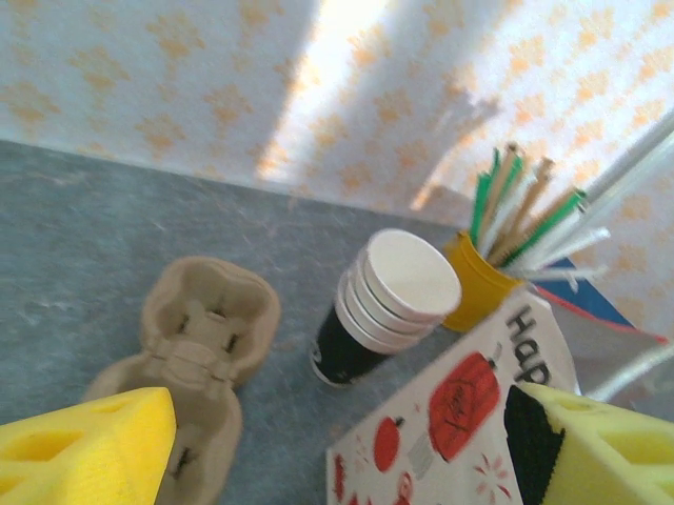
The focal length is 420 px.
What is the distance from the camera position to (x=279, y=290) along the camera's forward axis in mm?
482

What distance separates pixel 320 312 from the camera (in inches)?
19.09

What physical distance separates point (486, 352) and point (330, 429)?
0.225 metres

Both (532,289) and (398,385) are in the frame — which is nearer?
(532,289)

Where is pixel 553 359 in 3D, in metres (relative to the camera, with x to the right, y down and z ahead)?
(0.098, 0.047, 0.181)

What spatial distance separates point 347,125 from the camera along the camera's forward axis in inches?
22.89

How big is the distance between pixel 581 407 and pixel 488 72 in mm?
586

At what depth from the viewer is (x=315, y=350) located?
421mm

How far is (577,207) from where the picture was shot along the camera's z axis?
497mm

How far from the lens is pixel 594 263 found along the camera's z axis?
0.803 metres

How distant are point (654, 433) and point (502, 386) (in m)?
0.143

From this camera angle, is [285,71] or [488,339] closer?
[488,339]

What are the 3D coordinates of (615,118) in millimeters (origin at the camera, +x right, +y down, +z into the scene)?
(467, -223, 675)

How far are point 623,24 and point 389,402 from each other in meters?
0.599

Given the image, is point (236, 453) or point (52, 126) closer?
point (236, 453)

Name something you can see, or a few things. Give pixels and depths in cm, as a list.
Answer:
- small paper cup (380, 312): 32.6 cm
- brown cardboard cup carrier (200, 326): 38.0 cm

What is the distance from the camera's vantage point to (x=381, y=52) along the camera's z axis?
51.2cm

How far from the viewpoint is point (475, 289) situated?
512mm
